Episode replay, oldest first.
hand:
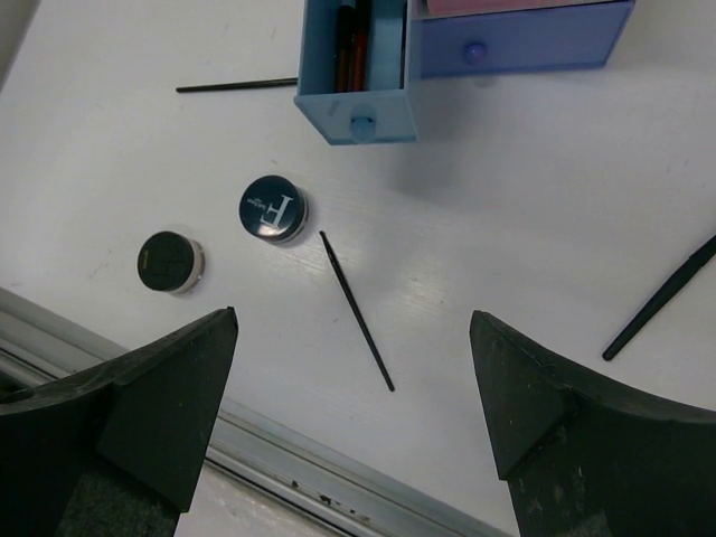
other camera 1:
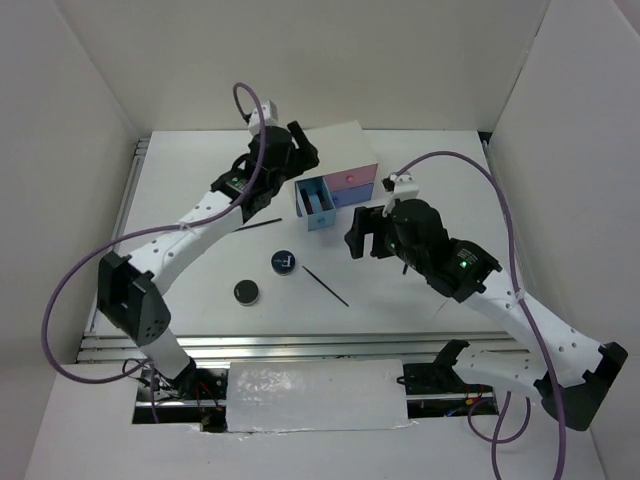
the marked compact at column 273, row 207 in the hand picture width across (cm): 7
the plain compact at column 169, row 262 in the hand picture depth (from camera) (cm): 44
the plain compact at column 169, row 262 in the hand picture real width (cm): 7
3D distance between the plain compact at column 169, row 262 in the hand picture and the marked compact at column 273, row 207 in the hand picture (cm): 12
